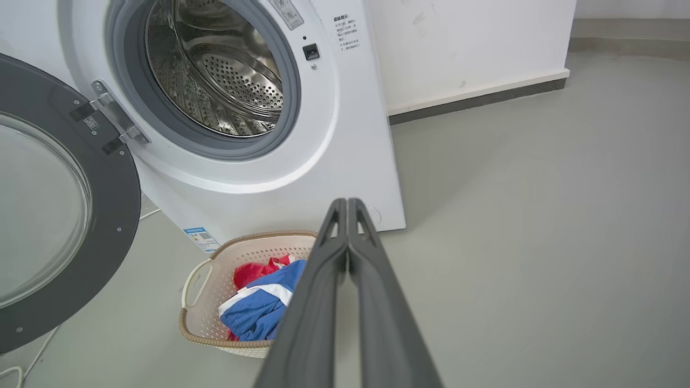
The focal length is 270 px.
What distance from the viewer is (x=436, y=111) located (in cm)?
106.8

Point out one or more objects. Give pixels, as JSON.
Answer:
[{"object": "white cable", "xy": [40, 351]}]

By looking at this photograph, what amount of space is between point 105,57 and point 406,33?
83.0cm

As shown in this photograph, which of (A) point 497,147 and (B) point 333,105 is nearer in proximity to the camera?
(B) point 333,105

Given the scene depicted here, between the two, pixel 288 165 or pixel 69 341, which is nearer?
pixel 288 165

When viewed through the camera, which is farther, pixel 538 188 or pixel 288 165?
pixel 538 188

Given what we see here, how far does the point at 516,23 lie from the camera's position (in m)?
0.86

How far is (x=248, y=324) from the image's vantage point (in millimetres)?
545

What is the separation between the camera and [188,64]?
794 millimetres

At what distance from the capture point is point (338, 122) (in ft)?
1.58

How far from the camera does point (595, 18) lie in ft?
3.83

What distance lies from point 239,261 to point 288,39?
510 millimetres

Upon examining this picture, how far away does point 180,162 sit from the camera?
1.945ft

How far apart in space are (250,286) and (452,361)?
416 mm

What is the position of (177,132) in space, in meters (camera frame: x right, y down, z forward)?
(-0.342, -0.121, 0.551)

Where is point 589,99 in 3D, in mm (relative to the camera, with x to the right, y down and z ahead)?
(860, -318, 888)

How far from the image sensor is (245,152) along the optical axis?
22.19 inches
